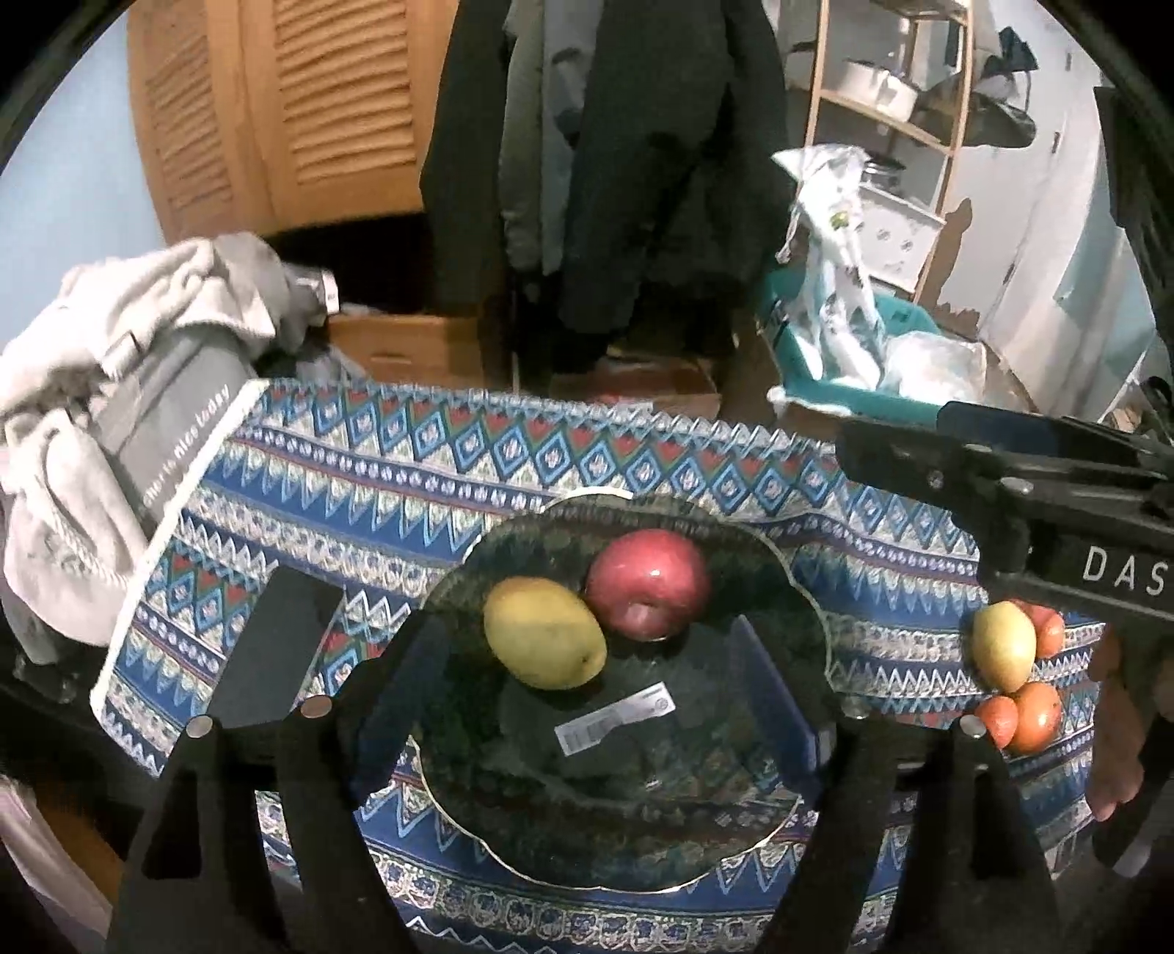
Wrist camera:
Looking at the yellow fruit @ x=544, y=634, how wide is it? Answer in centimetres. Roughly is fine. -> 8 centimetres or so.
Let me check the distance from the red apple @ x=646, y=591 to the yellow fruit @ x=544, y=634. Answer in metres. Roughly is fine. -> Straight line: 0.06 metres.
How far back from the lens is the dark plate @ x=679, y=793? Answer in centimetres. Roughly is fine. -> 23 centimetres, roughly.
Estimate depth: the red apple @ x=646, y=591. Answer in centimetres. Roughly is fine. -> It's roughly 25 centimetres from the lens.
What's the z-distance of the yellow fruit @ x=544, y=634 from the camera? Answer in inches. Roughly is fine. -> About 9 inches.
